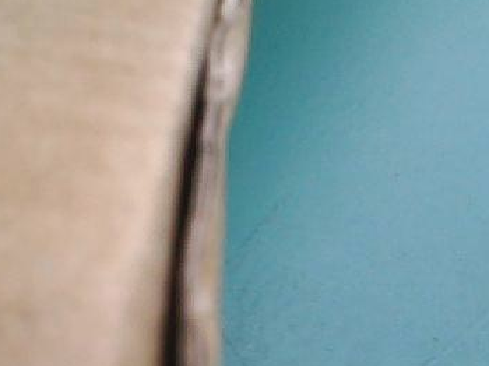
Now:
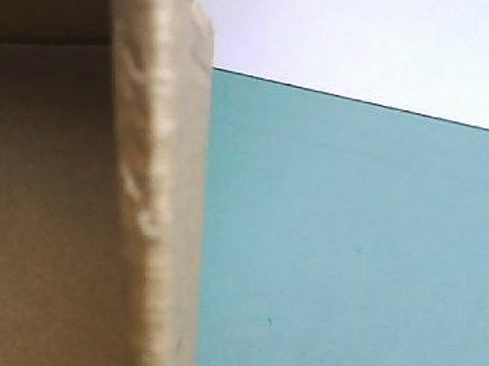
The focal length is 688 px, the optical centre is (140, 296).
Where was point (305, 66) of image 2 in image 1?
out of view
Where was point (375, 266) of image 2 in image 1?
out of view
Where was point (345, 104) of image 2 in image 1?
out of view
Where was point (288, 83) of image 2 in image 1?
out of view
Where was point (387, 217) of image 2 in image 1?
out of view
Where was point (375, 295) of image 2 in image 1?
out of view
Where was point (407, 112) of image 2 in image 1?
out of view
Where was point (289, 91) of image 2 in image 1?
out of view
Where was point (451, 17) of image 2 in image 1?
out of view
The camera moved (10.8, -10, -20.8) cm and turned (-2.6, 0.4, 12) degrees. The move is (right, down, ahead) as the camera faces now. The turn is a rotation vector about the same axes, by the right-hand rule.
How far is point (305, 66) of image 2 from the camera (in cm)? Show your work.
Match in image 1: out of view, so can't triangulate
Depth by eye ≈ 57.8 cm
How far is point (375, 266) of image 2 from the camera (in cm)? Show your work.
Match in image 1: out of view, so can't triangulate
Depth by eye ≈ 49.8 cm
